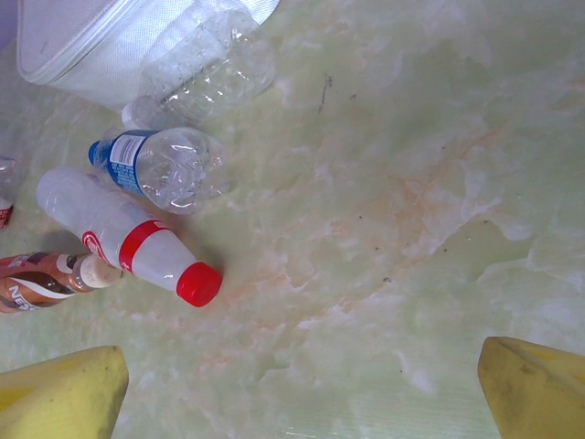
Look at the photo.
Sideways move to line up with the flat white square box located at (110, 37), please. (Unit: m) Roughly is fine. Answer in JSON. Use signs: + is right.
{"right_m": -0.14}
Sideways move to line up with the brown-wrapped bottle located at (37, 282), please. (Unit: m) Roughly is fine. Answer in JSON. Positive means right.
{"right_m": -0.24}
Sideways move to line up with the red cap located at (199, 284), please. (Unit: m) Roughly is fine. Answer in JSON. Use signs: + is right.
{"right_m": -0.07}
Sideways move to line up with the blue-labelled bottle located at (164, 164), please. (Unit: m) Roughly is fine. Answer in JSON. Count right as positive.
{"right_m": -0.09}
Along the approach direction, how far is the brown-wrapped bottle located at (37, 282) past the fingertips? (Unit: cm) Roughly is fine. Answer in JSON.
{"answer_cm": 21}
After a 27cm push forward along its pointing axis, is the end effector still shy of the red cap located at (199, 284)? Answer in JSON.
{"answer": false}
